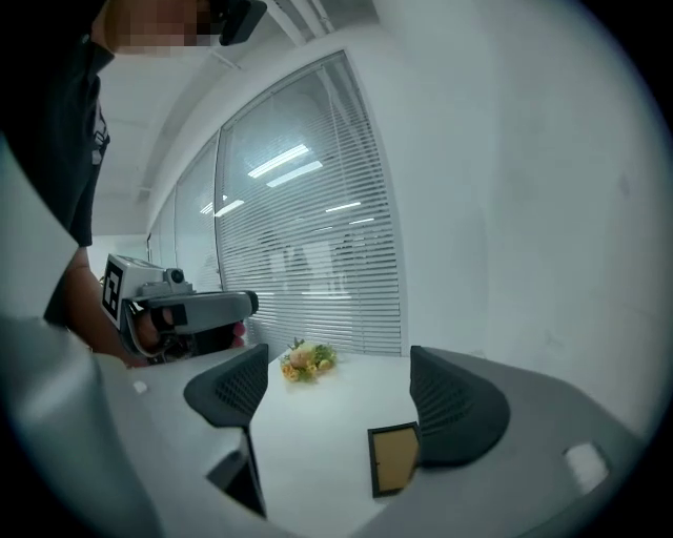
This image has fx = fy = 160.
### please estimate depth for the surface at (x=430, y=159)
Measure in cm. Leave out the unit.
44.6

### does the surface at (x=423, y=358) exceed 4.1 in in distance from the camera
No

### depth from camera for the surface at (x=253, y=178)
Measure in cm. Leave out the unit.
77.6

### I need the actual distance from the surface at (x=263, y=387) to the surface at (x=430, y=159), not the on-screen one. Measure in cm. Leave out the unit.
69.1

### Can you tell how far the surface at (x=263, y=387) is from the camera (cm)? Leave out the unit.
7.2

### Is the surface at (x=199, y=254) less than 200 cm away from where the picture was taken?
Yes

